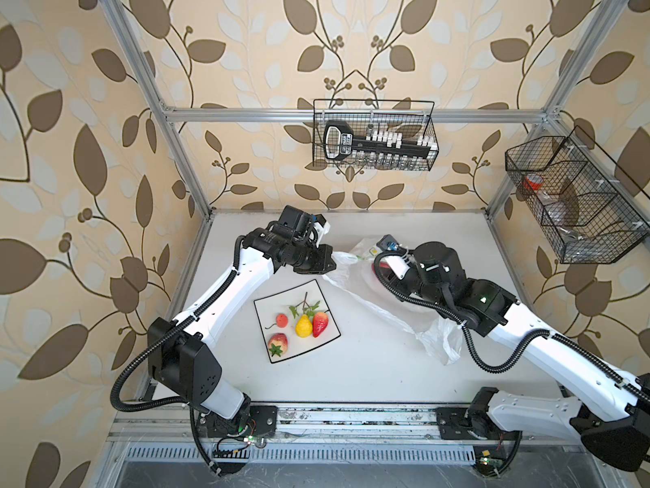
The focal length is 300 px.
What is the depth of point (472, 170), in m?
1.11
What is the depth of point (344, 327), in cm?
90.6
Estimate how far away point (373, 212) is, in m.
1.26
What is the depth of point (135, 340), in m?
0.84
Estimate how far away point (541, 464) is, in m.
0.70
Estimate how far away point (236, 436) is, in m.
0.72
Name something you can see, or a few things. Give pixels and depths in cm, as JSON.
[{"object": "small red fake cherry", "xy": [282, 320], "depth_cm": 90.0}, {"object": "black handled tool in basket", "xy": [339, 141], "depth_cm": 85.7}, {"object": "red capped bottle in basket", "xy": [532, 181], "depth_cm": 89.2}]
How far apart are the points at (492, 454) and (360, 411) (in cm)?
32.1
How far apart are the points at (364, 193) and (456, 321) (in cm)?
79.4
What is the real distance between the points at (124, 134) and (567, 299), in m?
1.32
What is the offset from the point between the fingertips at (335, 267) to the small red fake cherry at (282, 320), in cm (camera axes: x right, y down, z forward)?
-15.8, 16.7, 11.3
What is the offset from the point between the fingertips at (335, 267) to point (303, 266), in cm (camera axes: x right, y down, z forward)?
-7.5, -1.2, -10.7
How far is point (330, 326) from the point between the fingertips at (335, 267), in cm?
22.2
